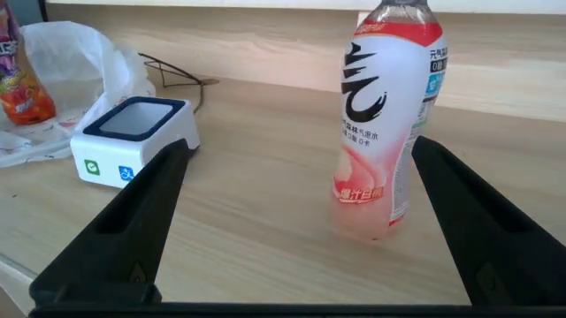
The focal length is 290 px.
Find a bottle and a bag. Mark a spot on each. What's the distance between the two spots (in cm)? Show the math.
Bottle: at (395, 58), depth ≈ 17.1 cm
Bag: at (80, 71), depth ≈ 57.8 cm
Offset in the image plane ≈ 48.4 cm
Depth offset = 57.8 − 17.1 = 40.7 cm
Straight-line distance = √(offset in the image plane² + depth offset²) = √(48.4² + 40.7²) = 63.2 cm
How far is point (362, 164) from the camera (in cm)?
22.0
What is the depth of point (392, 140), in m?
0.203
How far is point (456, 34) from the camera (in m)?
0.444
